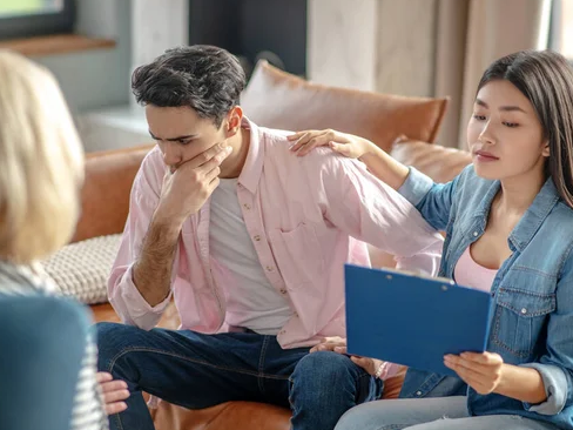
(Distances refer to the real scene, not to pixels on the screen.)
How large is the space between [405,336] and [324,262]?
85 cm

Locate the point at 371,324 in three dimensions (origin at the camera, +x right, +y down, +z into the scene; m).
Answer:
(0.14, 0.18, 2.81)

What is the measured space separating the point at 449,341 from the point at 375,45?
126 inches

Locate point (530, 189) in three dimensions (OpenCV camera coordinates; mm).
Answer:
(425, -44, 3066)

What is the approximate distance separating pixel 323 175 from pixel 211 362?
44cm

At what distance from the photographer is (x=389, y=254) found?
398cm

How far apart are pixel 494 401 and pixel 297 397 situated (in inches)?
16.3

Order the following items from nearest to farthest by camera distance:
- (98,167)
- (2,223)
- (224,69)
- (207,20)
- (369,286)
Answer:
(2,223), (369,286), (224,69), (98,167), (207,20)

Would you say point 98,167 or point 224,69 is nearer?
point 224,69

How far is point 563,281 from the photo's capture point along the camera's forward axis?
285 cm

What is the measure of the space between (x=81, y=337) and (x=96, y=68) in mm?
5603

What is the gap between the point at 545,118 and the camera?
292 cm

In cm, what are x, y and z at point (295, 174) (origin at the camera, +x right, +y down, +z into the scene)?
(2, -8, 357)

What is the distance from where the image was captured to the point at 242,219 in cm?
360

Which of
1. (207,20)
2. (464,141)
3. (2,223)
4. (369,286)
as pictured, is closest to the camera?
(2,223)

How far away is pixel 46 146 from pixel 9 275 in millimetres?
179

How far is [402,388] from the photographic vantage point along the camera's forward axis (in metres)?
3.34

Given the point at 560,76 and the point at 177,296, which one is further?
the point at 177,296

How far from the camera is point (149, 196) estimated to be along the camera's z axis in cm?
357

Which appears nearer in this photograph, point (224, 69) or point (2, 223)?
point (2, 223)

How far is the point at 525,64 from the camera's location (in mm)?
2948

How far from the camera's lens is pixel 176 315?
4.24 meters

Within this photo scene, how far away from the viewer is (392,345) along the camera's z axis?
9.25 ft
